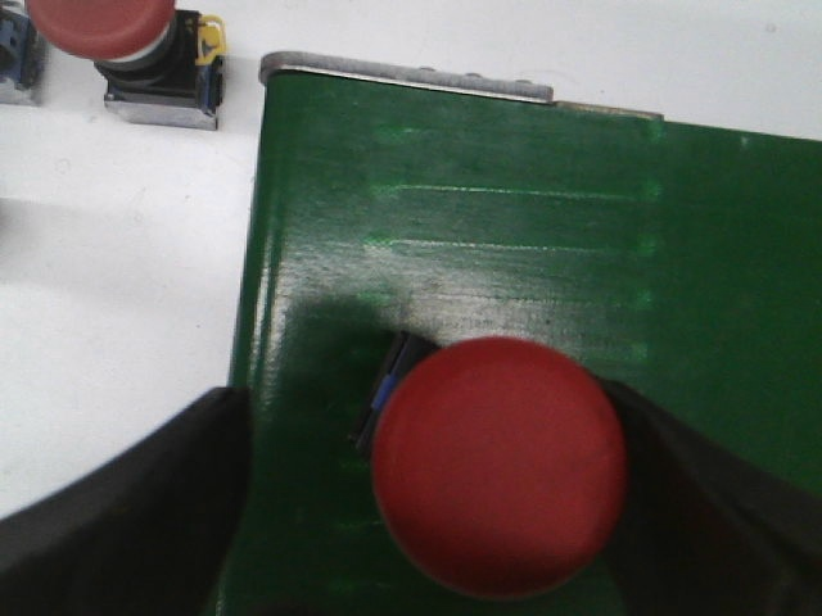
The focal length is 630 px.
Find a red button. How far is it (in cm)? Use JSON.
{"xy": [501, 474], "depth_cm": 9.6}
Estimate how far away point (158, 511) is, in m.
0.084
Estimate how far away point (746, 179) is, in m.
0.179
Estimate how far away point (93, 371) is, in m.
0.226
